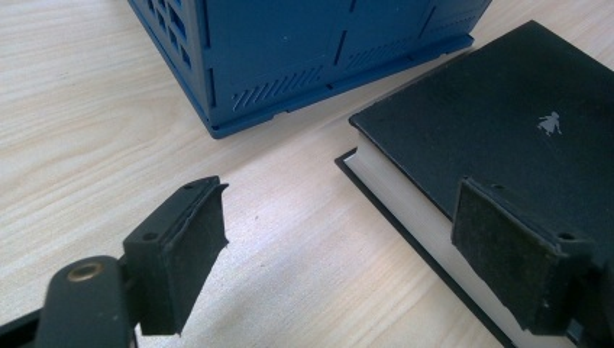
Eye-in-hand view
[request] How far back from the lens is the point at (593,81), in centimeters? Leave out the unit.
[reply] 21.4
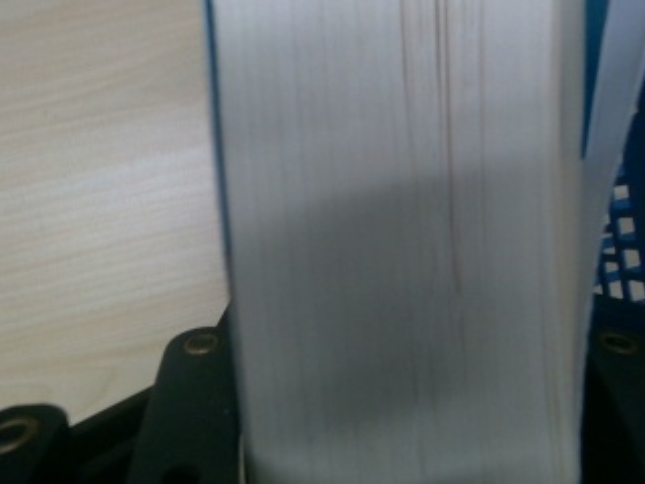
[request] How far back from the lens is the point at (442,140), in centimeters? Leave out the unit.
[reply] 5.9
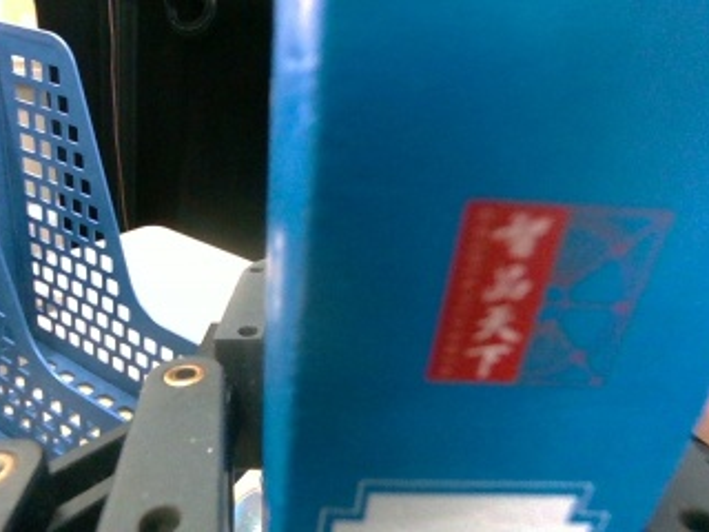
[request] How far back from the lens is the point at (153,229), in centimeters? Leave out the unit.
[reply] 68.9
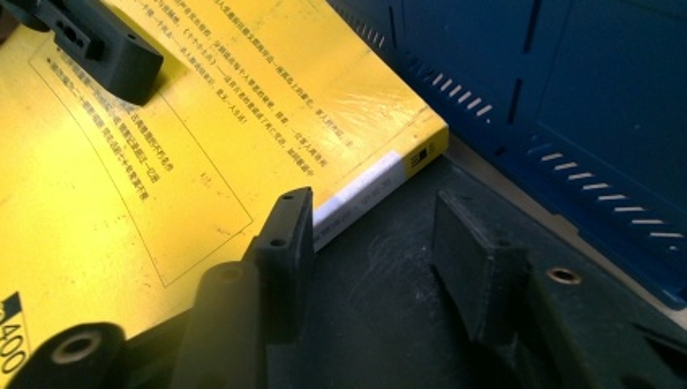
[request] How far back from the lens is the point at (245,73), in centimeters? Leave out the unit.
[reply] 13.0
